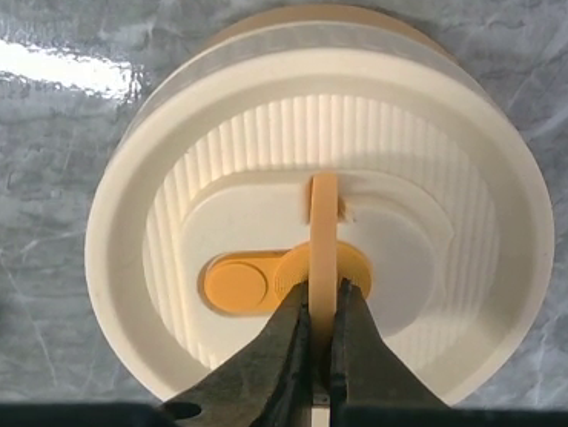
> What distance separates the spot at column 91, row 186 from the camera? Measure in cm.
Approximately 21.8 centimetres
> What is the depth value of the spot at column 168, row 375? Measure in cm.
Approximately 16.1 centimetres
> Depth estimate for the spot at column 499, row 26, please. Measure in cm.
Approximately 18.2 centimetres
